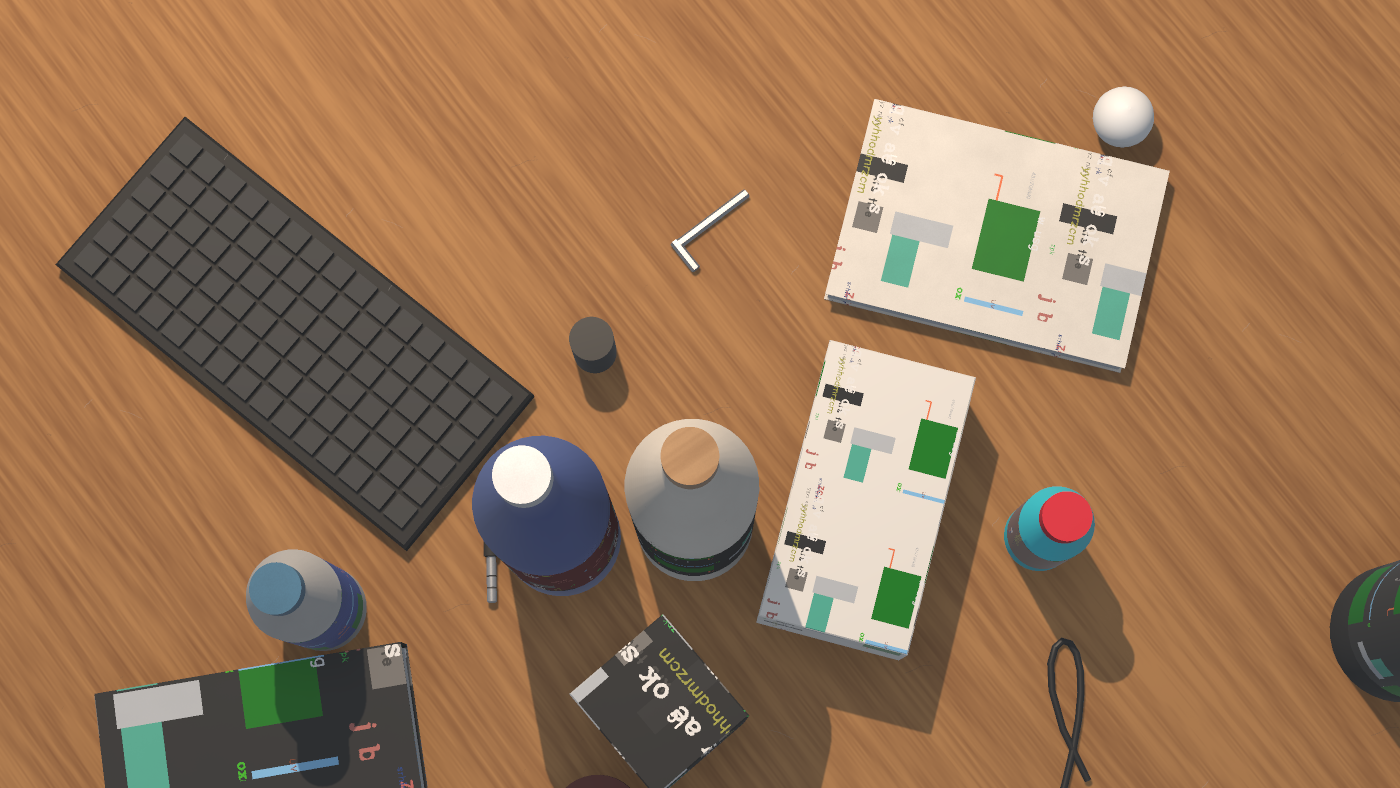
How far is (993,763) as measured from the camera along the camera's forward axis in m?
1.349

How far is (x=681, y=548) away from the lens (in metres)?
1.184

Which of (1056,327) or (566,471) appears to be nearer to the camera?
(566,471)

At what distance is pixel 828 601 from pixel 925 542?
0.070m

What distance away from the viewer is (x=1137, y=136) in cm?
139.0

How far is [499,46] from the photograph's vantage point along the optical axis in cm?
143.3

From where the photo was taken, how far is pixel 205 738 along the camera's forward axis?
1326mm

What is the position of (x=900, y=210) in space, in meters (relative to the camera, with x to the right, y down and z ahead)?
(0.132, -0.121, 1.395)

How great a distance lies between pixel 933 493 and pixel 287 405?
420 millimetres

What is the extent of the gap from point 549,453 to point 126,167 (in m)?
0.436

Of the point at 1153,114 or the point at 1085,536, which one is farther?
the point at 1153,114

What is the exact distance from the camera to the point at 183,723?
1.327 meters

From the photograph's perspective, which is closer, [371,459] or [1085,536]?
[1085,536]

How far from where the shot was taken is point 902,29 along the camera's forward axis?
1434mm

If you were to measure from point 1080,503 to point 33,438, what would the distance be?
0.676 m

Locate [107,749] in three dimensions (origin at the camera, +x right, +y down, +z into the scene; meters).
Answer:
(-0.370, 0.222, 1.325)

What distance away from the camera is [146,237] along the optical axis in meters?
1.394
